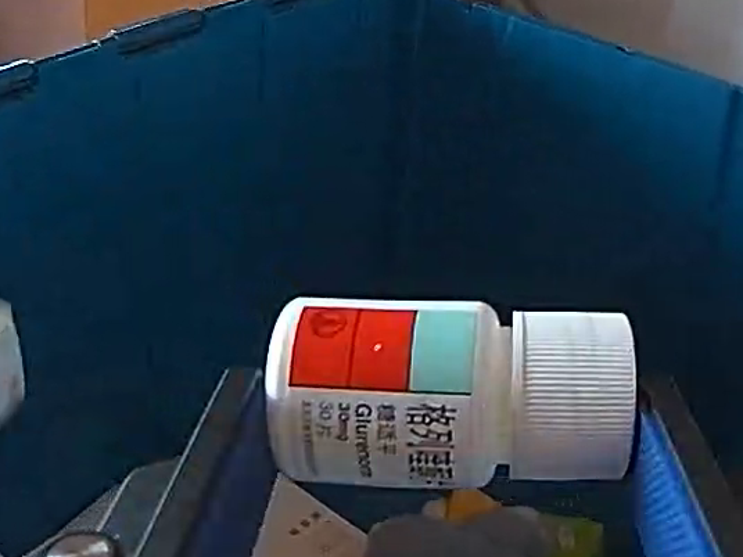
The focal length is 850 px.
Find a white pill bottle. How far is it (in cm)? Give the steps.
Position in the image: (431, 396)
Edges: (265, 392), (636, 399)
Apparent size = √((636 − 265)² + (399 − 392)²) = 371 px
True size ≈ 5.0 cm
Depth = focal length × true size ÷ apparent size = 850 × 5.0 ÷ 371 = 11.5 cm
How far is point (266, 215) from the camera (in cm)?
56.8
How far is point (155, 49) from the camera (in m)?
0.448
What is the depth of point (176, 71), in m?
0.464
